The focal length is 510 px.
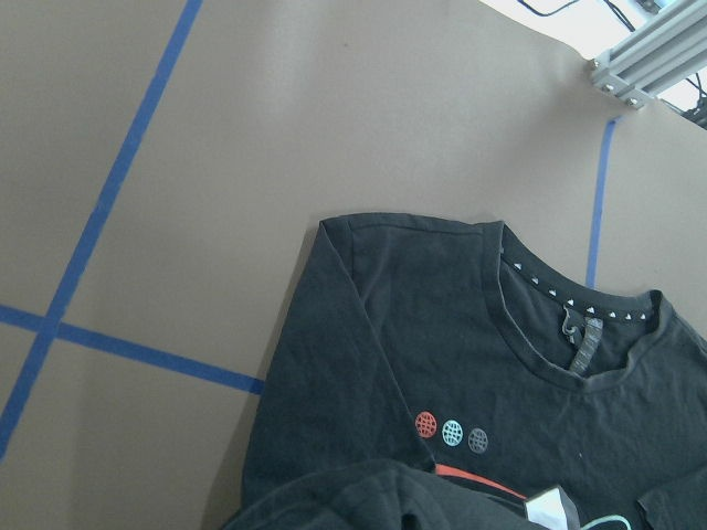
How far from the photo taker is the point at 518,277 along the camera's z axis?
1.454 feet

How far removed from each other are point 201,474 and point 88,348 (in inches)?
4.21

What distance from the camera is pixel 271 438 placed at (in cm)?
34.1

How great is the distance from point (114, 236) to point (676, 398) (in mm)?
498

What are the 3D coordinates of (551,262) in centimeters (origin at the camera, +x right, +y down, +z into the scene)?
(17.8, -0.5, 46.3)

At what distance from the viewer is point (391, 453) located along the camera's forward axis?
36.8 cm

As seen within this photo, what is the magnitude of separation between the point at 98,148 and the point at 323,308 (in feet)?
0.620

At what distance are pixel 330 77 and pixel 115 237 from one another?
21.2 centimetres

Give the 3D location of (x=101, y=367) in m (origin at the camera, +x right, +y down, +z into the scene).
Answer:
(-0.158, 0.062, 0.322)

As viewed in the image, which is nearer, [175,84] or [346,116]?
[175,84]

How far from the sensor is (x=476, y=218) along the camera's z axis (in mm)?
446

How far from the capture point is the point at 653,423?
1.506 ft

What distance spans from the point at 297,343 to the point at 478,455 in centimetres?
16.7

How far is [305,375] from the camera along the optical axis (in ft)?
1.174

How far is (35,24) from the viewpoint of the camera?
35.3 cm

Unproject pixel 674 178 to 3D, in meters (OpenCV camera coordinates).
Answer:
(0.338, -0.095, 0.541)

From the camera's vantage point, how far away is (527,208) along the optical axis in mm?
466

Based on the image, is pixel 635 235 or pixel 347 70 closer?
pixel 347 70

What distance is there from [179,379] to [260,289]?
0.265 ft

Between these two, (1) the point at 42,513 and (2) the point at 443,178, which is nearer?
(1) the point at 42,513

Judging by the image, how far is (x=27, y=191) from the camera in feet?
1.079

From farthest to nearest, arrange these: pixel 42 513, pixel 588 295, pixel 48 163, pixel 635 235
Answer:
1. pixel 635 235
2. pixel 588 295
3. pixel 48 163
4. pixel 42 513

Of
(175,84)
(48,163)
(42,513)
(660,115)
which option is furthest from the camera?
(660,115)
